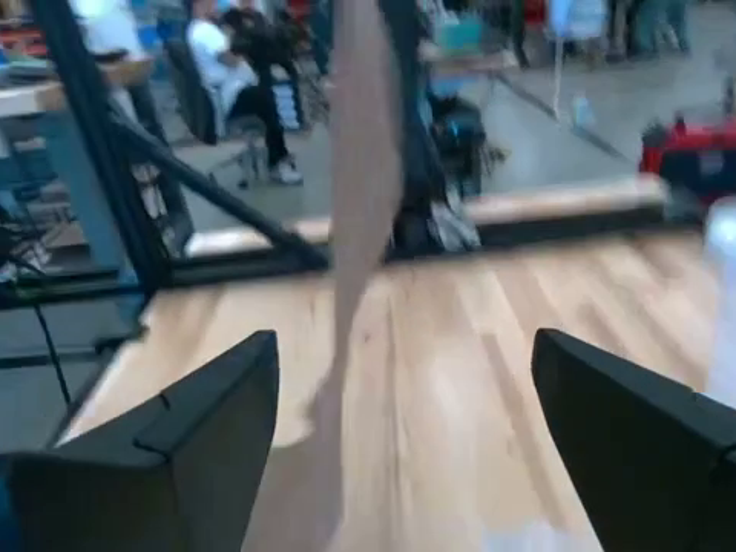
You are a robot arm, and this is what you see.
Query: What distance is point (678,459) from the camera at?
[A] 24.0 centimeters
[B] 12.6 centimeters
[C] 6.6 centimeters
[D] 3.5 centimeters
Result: C
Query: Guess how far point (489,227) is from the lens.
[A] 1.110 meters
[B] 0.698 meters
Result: B
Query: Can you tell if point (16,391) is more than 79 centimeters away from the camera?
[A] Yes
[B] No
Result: A
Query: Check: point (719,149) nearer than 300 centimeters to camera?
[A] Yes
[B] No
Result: A
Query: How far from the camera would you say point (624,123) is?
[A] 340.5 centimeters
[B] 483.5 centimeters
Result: A
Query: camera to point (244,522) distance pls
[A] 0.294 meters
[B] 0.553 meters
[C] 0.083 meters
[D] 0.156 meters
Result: C
